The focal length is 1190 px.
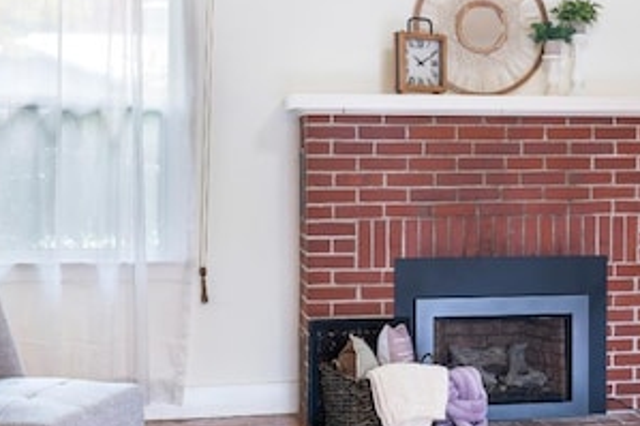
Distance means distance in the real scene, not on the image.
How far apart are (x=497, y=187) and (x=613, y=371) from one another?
95 cm

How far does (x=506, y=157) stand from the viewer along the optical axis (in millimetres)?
4977

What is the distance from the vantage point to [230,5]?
200 inches

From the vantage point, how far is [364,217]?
4919 mm

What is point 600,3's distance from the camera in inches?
206

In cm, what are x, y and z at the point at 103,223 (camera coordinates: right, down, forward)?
(-87, 4, 497)

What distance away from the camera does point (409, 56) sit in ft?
16.5

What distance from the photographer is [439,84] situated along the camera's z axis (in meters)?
5.03

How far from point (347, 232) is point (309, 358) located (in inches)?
21.1

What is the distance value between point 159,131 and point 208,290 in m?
0.70

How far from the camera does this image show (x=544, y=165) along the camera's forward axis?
5010 mm

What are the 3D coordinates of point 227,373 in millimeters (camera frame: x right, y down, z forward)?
(-385, 680, 5182)

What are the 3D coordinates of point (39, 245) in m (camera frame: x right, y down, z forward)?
(-1.12, 0.12, 4.95)

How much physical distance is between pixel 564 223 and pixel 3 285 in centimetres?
232

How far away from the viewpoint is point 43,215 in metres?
4.94

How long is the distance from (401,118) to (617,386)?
1488 mm

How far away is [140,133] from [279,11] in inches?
31.1

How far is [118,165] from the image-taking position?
4962mm
